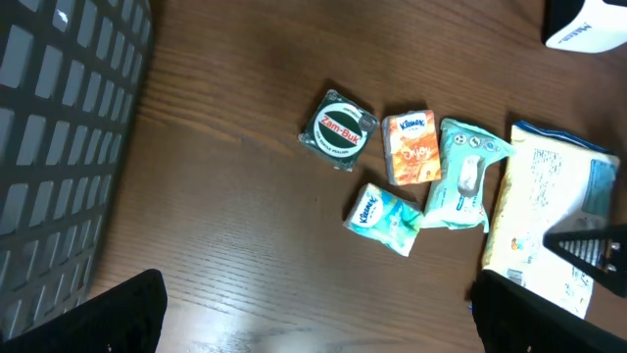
Input: Which is closest to the gripper fingers — the grey basket seen at <74, 42> or the long teal pack seen at <473, 148>?
Output: the grey basket
